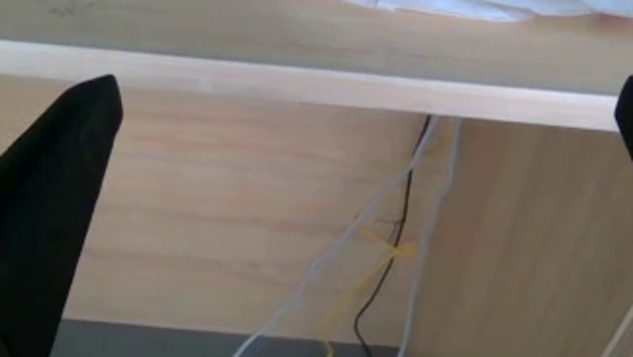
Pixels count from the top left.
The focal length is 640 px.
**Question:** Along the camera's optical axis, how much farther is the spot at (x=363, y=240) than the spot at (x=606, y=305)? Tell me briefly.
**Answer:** 54.7 cm behind.

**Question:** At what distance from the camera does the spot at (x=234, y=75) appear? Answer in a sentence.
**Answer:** The camera is 26.5 cm from the spot at (x=234, y=75).

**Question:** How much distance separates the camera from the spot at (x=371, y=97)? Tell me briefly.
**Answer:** 26.7 cm or so.

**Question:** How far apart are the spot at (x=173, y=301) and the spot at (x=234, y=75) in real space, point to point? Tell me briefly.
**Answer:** 90.4 cm or so.

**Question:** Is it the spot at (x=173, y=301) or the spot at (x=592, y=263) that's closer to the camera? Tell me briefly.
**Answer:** The spot at (x=592, y=263), by the look of it.

